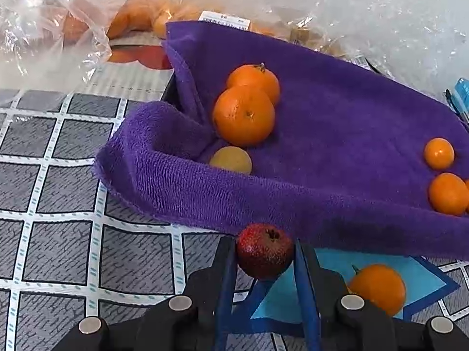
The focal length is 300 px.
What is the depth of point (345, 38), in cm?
34.0
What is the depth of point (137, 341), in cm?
6.0
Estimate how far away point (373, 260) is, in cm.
17.5
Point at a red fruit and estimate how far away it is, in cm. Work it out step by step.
Position in the image: (265, 248)
Edges: (265, 224), (265, 279)
Size in the image = 279 − 224 = 55 px
Actual size ≈ 2.2 cm
Depth = focal length × actual size / size in the image = 300 × 2.2 / 55 = 12.0 cm
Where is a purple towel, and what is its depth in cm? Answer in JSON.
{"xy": [340, 175], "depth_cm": 21.4}
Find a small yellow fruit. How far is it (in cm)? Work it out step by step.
Position in the image: (230, 158)
Edges: (213, 154), (251, 163)
Size in the image = √((251 − 213)² + (163 − 154)²) = 39 px
Actual size ≈ 2.1 cm
Depth = focal length × actual size / size in the image = 300 × 2.1 / 39 = 16.2 cm
